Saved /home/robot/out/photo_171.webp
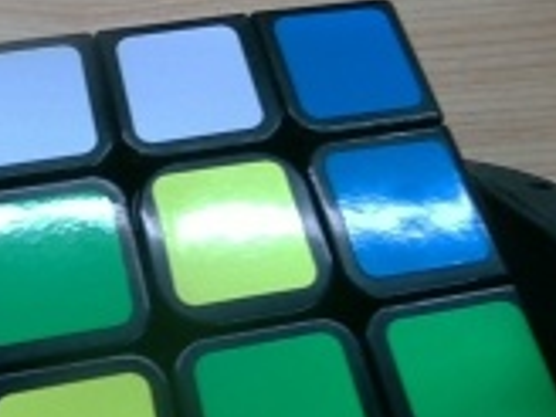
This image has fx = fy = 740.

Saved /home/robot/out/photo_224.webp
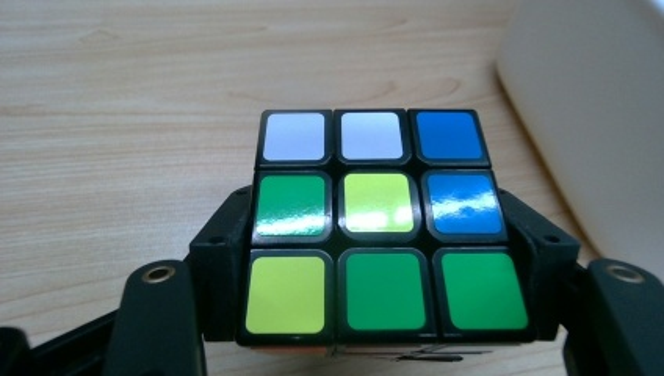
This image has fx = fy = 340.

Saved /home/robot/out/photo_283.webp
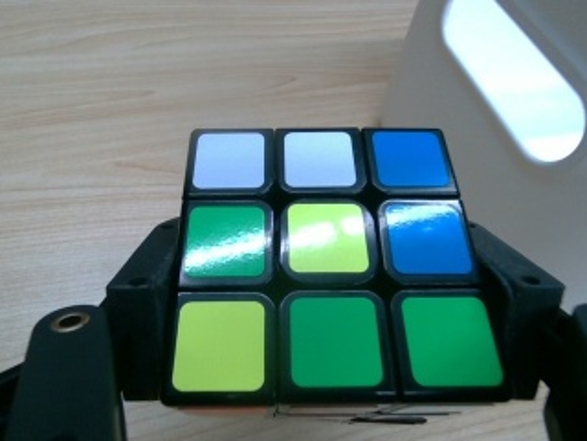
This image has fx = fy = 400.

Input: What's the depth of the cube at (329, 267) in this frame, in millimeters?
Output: 78 millimetres
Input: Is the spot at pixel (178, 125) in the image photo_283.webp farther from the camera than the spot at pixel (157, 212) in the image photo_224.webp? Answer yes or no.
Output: yes
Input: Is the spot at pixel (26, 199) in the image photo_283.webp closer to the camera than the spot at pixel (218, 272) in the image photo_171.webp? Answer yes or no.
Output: no
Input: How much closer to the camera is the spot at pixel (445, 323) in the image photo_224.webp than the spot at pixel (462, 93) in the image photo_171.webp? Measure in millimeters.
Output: 97 millimetres
